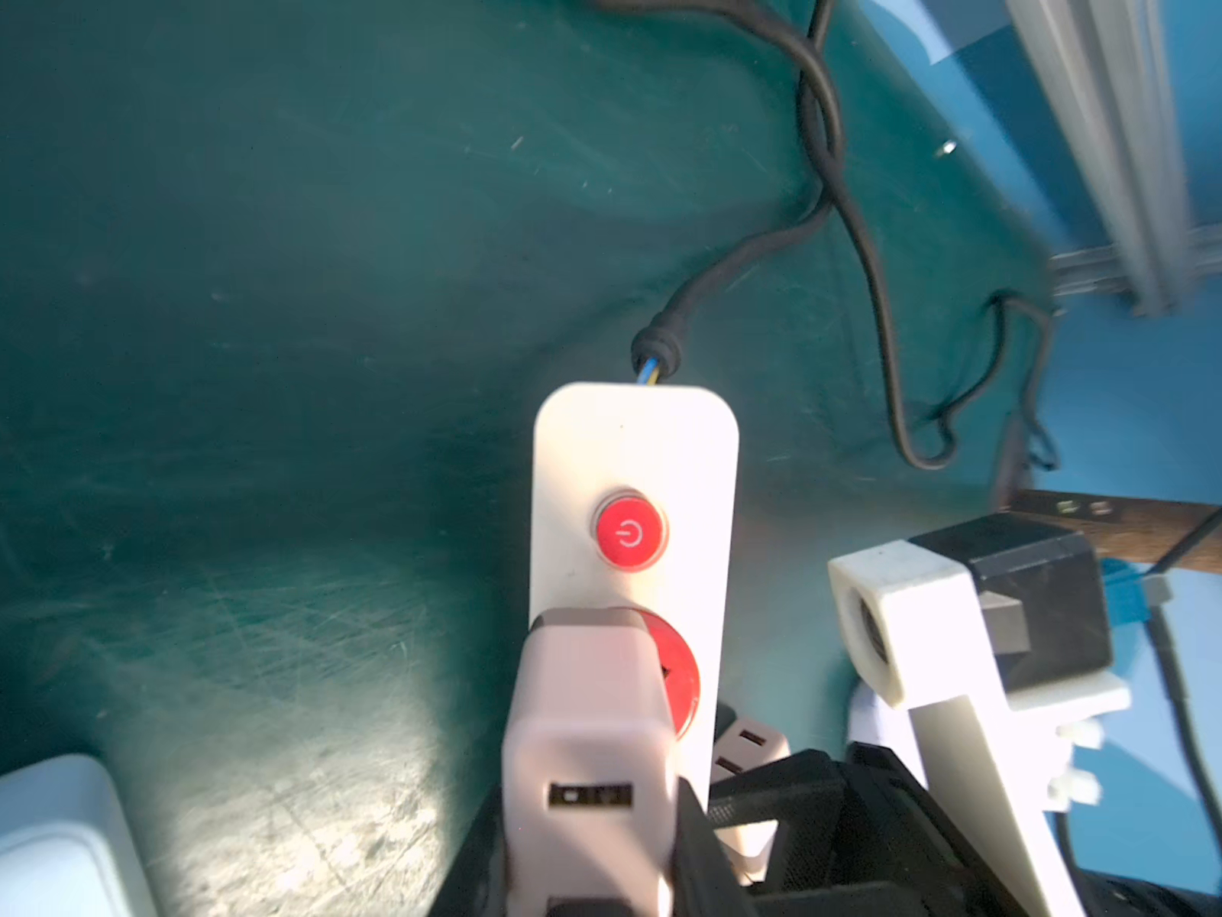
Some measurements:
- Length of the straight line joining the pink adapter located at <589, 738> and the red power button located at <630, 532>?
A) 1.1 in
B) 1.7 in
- B
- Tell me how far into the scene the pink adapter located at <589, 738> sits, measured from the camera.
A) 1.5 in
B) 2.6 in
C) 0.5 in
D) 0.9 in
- B
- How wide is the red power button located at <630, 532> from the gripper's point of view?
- 0.5 in
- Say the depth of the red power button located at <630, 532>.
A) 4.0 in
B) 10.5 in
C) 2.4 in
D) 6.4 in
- A
